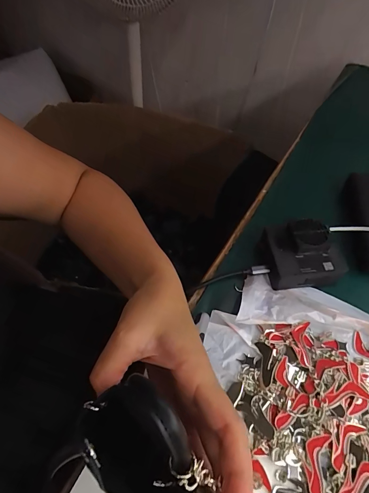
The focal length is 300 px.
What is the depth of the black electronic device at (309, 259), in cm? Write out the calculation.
Endpoints: (264, 258), (344, 258)
Actual size ≈ 9.1 cm
Size in pixels = 344 - 264 = 80 px
Depth = focal length * actual size / size in pixels = 300 * 9.1 / 80 = 34.1 cm
